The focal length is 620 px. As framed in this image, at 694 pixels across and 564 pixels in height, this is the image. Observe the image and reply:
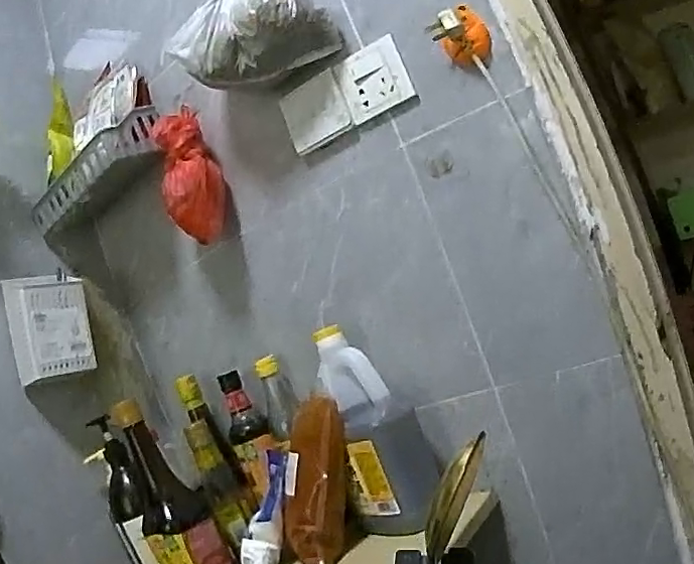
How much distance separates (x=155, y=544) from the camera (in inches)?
27.68

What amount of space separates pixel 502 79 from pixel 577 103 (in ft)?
0.275

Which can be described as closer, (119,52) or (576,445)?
(576,445)

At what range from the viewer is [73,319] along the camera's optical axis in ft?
2.820

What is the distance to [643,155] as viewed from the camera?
171.1cm

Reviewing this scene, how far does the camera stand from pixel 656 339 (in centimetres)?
58.4

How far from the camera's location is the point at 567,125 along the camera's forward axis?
607 millimetres

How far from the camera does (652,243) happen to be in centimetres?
64.1

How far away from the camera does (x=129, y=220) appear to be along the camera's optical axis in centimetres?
97.3

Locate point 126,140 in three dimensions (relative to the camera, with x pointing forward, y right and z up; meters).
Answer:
(0.822, -0.309, 0.208)

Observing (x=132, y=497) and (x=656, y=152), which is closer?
(x=132, y=497)

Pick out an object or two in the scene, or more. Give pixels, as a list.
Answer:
- gold spoon [453, 486]

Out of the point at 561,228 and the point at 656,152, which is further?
the point at 656,152

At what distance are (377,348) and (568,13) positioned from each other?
4.875ft

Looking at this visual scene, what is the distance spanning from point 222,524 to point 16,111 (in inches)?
31.11

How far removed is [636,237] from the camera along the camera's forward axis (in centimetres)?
60.0

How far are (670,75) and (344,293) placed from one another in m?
1.441

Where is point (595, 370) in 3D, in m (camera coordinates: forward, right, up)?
(0.616, 0.263, -0.088)
